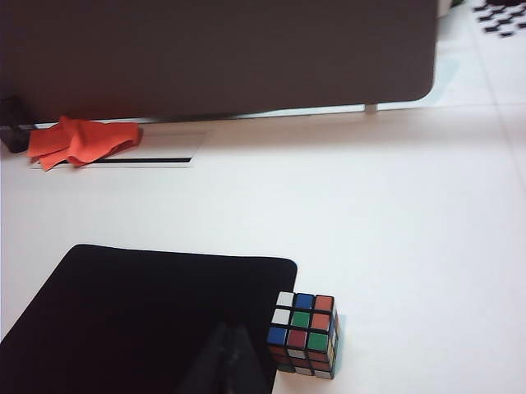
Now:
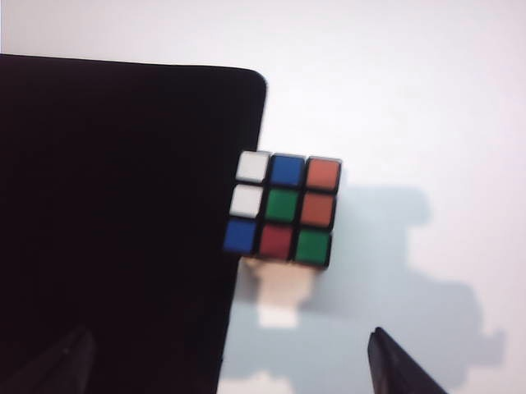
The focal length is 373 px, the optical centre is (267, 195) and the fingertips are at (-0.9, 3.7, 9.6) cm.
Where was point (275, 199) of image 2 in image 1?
[297, 315]
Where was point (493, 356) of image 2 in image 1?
out of view
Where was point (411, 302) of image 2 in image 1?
out of view
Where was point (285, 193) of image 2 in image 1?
[303, 312]
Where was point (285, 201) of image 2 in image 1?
[303, 316]
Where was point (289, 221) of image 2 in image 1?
[305, 326]
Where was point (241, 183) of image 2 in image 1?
[278, 307]
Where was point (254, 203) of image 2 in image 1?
[285, 317]
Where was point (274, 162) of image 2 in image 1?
[297, 296]
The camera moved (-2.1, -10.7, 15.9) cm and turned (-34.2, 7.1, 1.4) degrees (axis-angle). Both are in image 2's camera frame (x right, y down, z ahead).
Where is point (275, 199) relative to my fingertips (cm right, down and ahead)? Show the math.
Same point in image 1: (297, 315)
Lens distortion: small
Corrected for the turn = (297, 315) rotated by (34.2, -7.1, -1.4) degrees = (249, 85)
Parallax in y = 85 - 199 = -114 px
Pixels from centre = 85 - 195 = -110 px
Depth = (focal length · move down - pixels from centre · move ahead) / parallax = (373 · (-10.7) - (-110) · 15.9) / (-114) = (-3991.1 - (-1749)) / (-114) = -2242.1 / (-114) = 19.7 cm
Right of the camera = (x - centre x) · depth / focal length = (275 - 267) · 19.7 / 373 = 0.4 cm
Down from the camera = (y - centre y) · depth / focal length = (199 - 195) · 19.7 / 373 = 0.2 cm
Offset = (right, down, depth) - fingertips = (0.4, 0.2, 19.7) - (-0.9, 3.7, 9.6) = (1.3, -3.5, 10.1) cm
Would closing now pinch that exact spot? no
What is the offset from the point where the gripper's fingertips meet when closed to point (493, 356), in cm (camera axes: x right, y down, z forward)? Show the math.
Same point in image 1: out of view, so can't triangulate
Depth by eye ≈ 22.1 cm
Right of the camera = (x - centre x) · depth / focal length = (493 - 267) · 22.1 / 373 = 13.4 cm
Down from the camera = (y - centre y) · depth / focal length = (356 - 195) · 22.1 / 373 = 9.5 cm
Offset = (right, down, depth) - fingertips = (13.4, 9.5, 22.1) - (-0.9, 3.7, 9.6) = (14.3, 5.8, 12.5) cm
Would closing now pinch that exact spot? no
